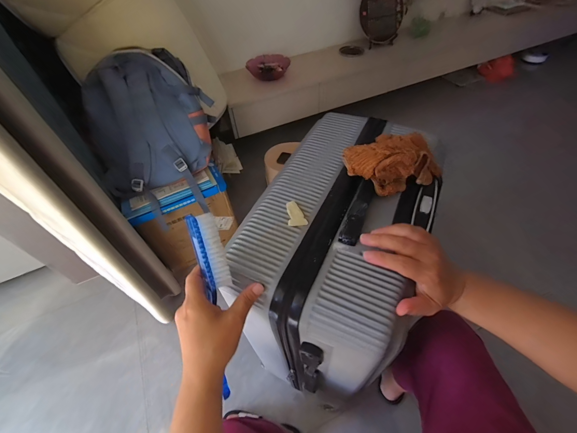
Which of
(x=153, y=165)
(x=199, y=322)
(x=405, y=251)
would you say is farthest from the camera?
(x=153, y=165)

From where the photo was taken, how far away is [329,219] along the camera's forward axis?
1.327 feet

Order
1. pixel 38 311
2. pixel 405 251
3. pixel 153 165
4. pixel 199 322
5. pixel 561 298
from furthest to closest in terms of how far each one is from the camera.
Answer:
pixel 561 298
pixel 38 311
pixel 153 165
pixel 405 251
pixel 199 322

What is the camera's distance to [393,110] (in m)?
1.961

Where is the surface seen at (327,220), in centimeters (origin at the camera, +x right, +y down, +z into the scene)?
(5.7, 0.5, 40.4)

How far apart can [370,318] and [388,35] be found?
1679 mm

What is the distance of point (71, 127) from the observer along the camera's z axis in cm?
76.0

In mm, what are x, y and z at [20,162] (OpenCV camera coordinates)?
(-478, -97, 488)

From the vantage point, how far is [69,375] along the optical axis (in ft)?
3.691

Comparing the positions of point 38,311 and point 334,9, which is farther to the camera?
point 334,9

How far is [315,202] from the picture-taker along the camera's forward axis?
434 millimetres

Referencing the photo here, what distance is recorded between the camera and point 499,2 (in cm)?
152.9

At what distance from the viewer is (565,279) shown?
128.9cm

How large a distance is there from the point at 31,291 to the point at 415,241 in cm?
155.9

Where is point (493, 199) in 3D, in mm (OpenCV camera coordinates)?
(1119, -94, 1487)

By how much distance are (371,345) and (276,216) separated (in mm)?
213

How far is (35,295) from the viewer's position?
1.187 meters

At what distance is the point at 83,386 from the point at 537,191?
225.2cm

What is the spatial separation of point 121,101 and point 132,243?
0.429m

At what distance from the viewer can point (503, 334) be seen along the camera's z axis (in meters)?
0.338

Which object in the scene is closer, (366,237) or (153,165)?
(366,237)

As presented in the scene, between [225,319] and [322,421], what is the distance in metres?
0.812

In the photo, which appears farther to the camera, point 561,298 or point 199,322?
point 561,298
